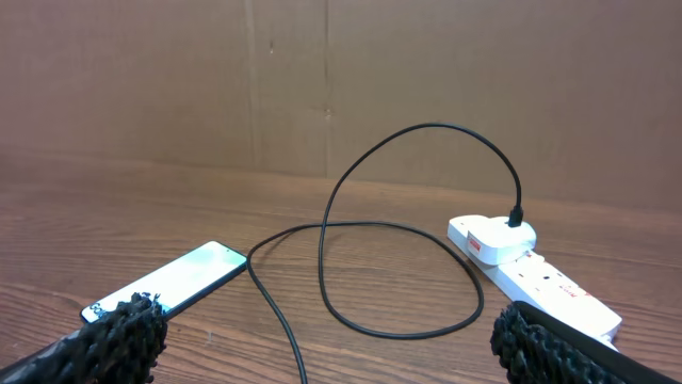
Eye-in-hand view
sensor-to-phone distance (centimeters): 37.3
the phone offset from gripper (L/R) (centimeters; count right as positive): -17.1
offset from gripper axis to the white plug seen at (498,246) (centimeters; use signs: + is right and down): [16.8, 13.4]
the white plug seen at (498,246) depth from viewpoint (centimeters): 36.4
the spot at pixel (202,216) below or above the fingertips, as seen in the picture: above
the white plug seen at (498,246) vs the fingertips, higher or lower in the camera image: higher
